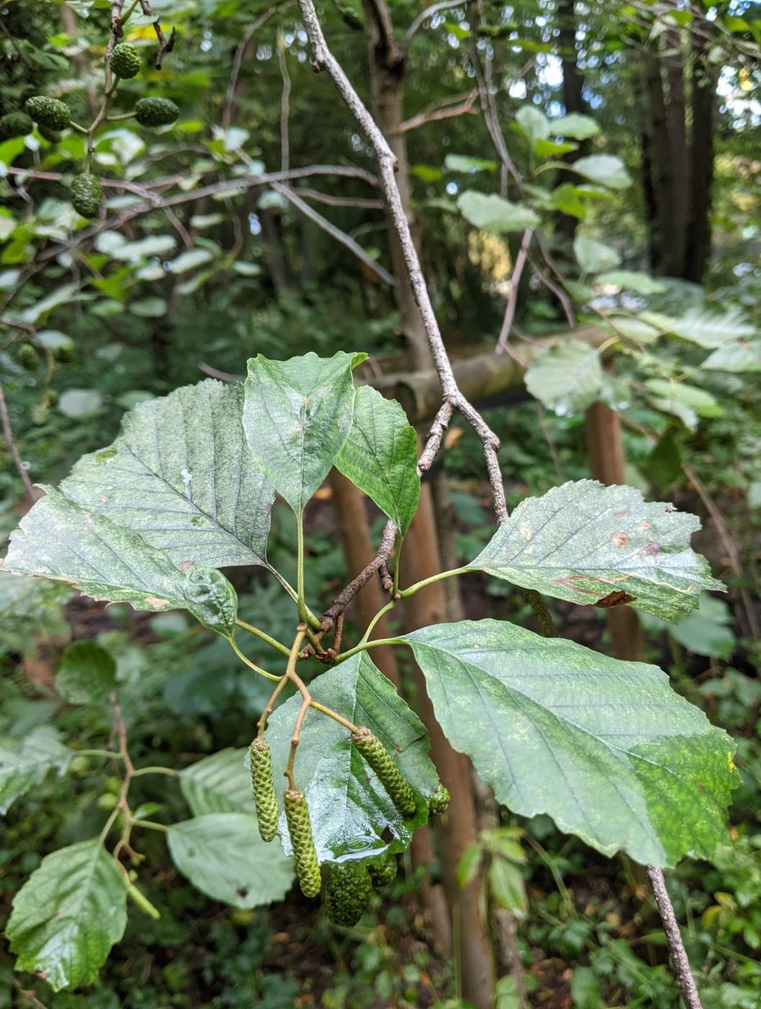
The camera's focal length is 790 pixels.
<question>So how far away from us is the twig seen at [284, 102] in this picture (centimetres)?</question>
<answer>53.4cm.</answer>
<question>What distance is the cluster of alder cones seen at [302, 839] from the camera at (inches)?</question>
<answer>7.3in.</answer>
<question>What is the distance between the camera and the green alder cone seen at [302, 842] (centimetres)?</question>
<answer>18.6cm.</answer>
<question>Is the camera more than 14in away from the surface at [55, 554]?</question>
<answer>No.</answer>
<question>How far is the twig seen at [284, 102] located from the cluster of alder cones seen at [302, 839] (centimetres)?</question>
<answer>49.5cm.</answer>
